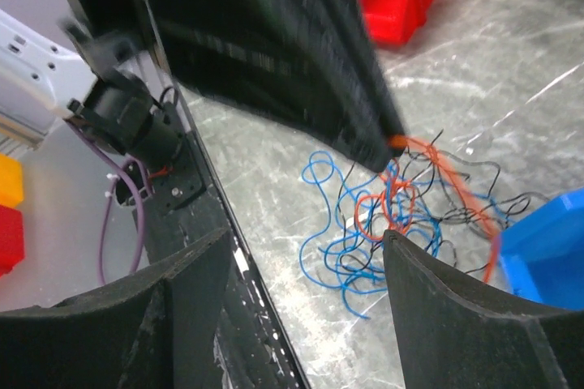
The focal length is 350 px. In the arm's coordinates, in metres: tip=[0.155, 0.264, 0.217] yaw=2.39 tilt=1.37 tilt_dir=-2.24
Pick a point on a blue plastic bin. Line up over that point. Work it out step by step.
Blue plastic bin: at (578, 250)
Going straight down, the gripper lands at: (394, 311)
Gap right in the picture ~ 0.154 m
Gap up in the picture ~ 0.037 m
Picture right, in the arm's axes = (cos(yaw), sin(yaw)) = (cos(2.39), sin(2.39)) = (-0.731, 0.683)
Picture up, in the arm's axes = (-sin(yaw), cos(yaw)) = (-0.683, -0.731)
Move = gap right * picture right + gap up * picture up = 0.154 * (-0.731, 0.683) + 0.037 * (-0.683, -0.731) = (-0.138, 0.078) m
Goal = tip + move = (0.155, 0.264) + (-0.138, 0.078) = (0.017, 0.342) m
Length of the move = sqrt((-0.138)**2 + 0.078**2) = 0.159 m
Lined up before the move (within 0.02 m)? 0.159 >= 0.02, so no
